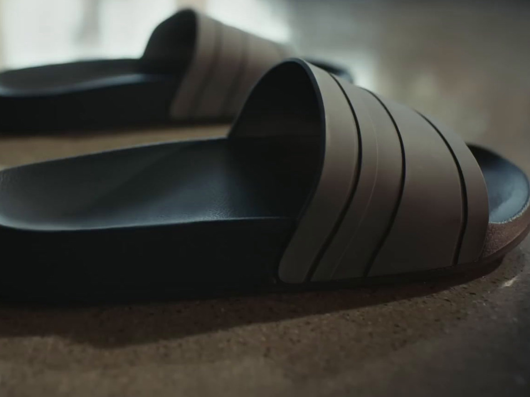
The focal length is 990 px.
The real width of the beige strap near x=370, y=179 is roughly 96 mm.
The estimated depth of the slide sandal near x=250, y=205 from the camera is 470 mm.
As the crow flies, the beige strap near x=370, y=179 to the slide sandal near x=250, y=205 is 64 mm.
The distance between the camera and the beige strap near x=370, y=179 comes out to 429 mm.
